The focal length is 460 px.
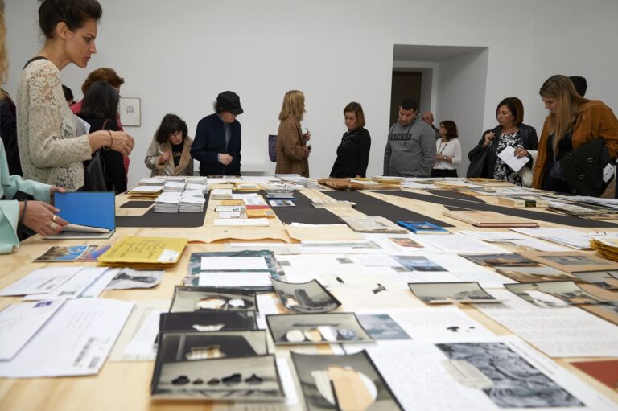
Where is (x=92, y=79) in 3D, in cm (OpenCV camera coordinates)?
(-153, -90, 327)

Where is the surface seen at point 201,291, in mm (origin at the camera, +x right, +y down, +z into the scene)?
(-225, 180, 965)

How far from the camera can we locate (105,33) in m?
5.34

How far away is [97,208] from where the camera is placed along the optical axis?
5.05ft

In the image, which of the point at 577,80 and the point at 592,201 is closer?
the point at 592,201

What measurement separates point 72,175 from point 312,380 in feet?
5.03

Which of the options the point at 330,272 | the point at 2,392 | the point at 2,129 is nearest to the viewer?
the point at 2,392

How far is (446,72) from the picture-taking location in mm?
7059

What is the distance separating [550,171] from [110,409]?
10.5 feet

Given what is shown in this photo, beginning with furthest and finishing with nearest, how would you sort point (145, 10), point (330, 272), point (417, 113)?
point (145, 10) → point (417, 113) → point (330, 272)

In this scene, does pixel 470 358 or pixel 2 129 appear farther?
pixel 2 129

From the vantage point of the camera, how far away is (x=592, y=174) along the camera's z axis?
283 cm

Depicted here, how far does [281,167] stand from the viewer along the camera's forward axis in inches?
164

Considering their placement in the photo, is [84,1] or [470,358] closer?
[470,358]

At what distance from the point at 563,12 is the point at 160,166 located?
512 centimetres

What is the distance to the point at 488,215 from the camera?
6.45 feet

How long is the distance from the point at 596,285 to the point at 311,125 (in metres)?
4.98

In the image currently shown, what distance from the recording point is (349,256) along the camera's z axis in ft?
4.41

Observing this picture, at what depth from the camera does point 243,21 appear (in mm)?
5598

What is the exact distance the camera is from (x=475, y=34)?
6.01 m

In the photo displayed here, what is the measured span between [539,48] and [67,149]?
19.9 feet

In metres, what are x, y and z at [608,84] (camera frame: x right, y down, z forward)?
(3.18, -1.28, 4.89)

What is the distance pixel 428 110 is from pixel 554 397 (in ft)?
23.4
